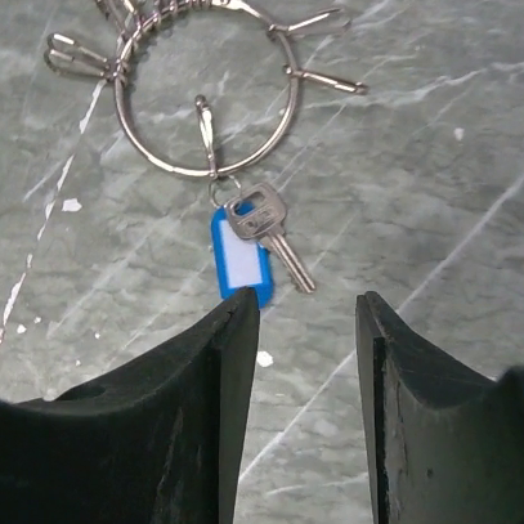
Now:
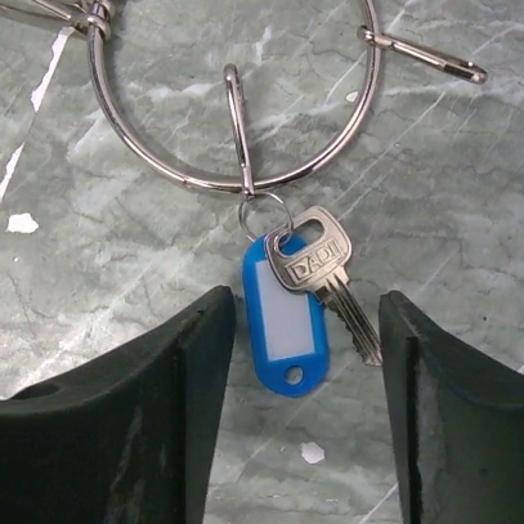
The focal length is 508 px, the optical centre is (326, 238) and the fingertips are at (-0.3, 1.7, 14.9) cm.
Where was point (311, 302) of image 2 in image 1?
[259, 248]
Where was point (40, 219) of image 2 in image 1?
[83, 202]
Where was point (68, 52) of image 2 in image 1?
[102, 95]
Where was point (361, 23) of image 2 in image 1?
[284, 64]
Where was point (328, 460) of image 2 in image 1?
[276, 364]
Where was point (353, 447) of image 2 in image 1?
[293, 354]
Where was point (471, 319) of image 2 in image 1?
[373, 258]
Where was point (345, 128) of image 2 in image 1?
[276, 131]
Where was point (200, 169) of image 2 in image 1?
[185, 164]
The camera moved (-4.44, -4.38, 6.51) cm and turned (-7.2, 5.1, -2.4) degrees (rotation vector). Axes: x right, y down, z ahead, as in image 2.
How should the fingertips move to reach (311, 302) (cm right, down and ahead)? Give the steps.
Same point in image 1: (259, 248)
Lens distortion: small
With the camera's turn undone = (259, 248) rotated by (7.2, -5.1, 2.4) degrees = (213, 180)
Shift in y = 180 - 302 = -122 px
Pixels from centre = 180 - 238 = -58 px
Depth = (focal length * move down - pixels from centre * move ahead) / shift = (508 * (-4.38) - (-58) * 6.51) / (-122) = (-2225.04 - (-377.58)) / (-122) = -1847.46 / (-122) = 15.1 cm
Right of the camera = (x - centre x) * depth / focal length = (311 - 326) * 15.1 / 508 = -0.4 cm
Down from the camera = (y - centre y) * depth / focal length = (302 - 238) * 15.1 / 508 = 1.9 cm
From the fingertips = (right, down, depth) - fingertips = (-0.4, 1.9, 15.1) - (-0.3, 1.7, 14.9) = (-0.1, 0.2, 0.2) cm
Is that point where the fingertips would close? yes
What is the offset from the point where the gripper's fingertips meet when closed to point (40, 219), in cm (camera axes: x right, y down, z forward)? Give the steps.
Same point in image 1: (83, 202)
Lens distortion: small
With the camera's turn undone = (83, 202) rotated by (7.2, -5.1, 2.4) degrees = (23, 122)
Shift in y = 122 - 219 = -97 px
Pixels from centre = 122 - 238 = -116 px
Depth = (focal length * move down - pixels from centre * move ahead) / shift = (508 * (-4.38) - (-116) * 6.51) / (-97) = (-2225.04 - (-755.16)) / (-97) = -1469.88 / (-97) = 15.2 cm
Right of the camera = (x - centre x) * depth / focal length = (40 - 326) * 15.2 / 508 = -8.6 cm
Down from the camera = (y - centre y) * depth / focal length = (219 - 238) * 15.2 / 508 = -0.6 cm
From the fingertips = (right, down, depth) - fingertips = (-8.6, -0.6, 15.2) - (-0.3, 1.7, 14.9) = (-8.3, -2.3, 0.3) cm
Is that point where the fingertips would close? no
